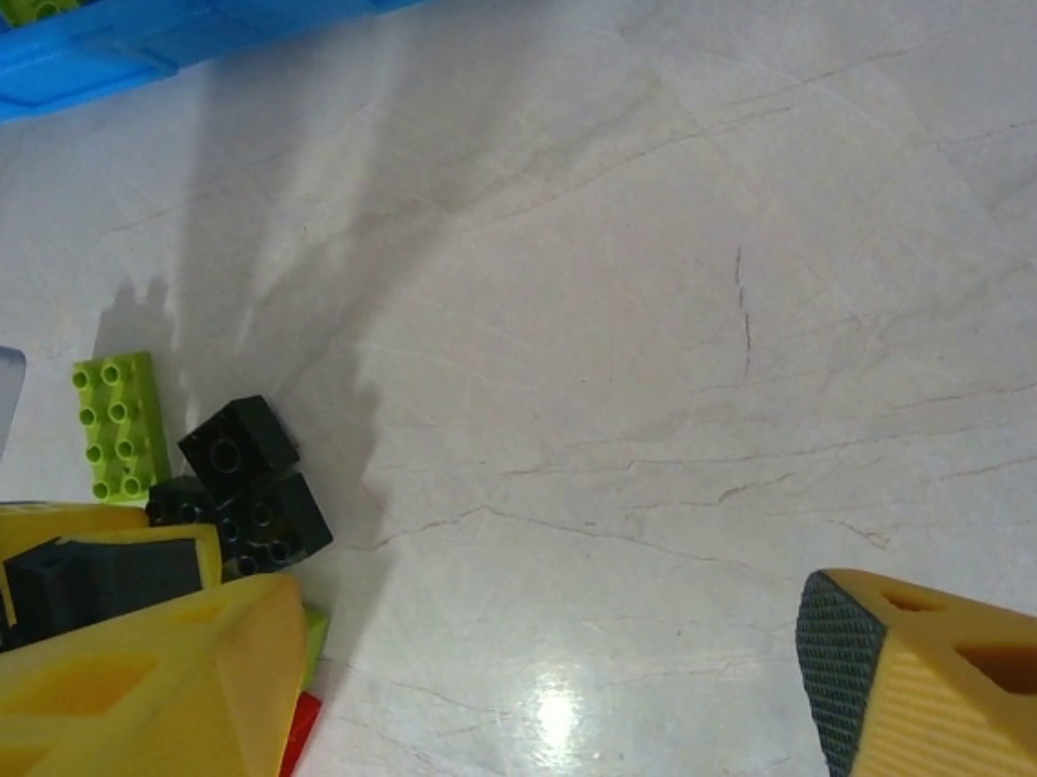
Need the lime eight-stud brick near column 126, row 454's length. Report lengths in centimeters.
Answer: about 6.0 cm
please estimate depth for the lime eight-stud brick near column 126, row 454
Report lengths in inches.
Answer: about 11.9 in
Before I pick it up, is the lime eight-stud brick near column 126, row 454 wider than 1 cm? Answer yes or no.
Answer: yes
